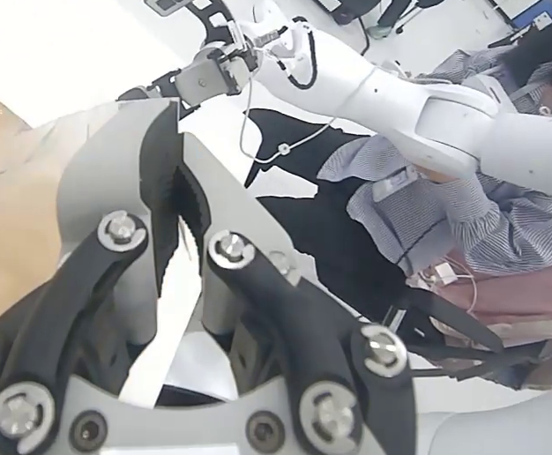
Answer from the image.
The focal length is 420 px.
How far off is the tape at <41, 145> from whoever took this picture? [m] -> That's 0.313 meters.
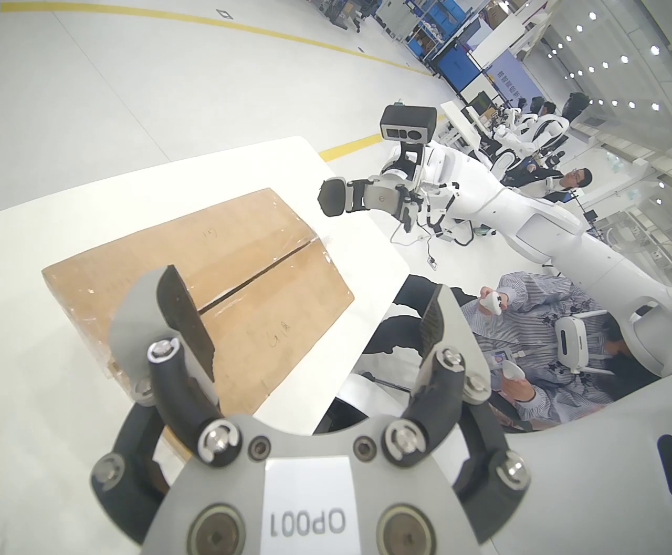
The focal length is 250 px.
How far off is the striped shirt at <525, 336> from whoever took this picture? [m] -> That's 0.805 meters.
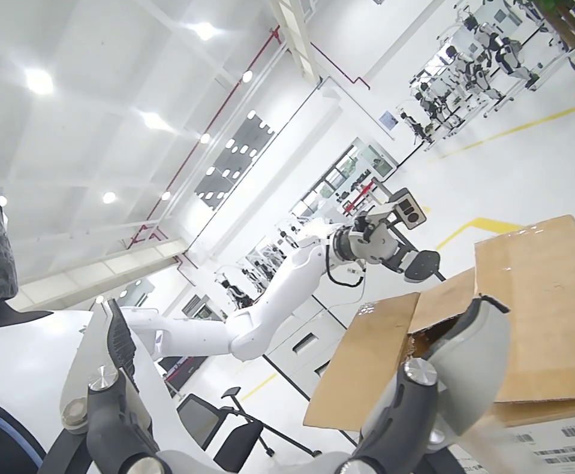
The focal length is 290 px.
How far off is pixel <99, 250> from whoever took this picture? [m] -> That's 4.996 meters.
